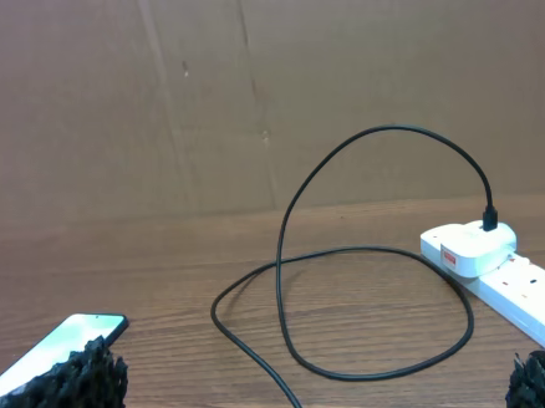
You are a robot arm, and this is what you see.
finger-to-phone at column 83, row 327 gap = 41.3 centimeters.
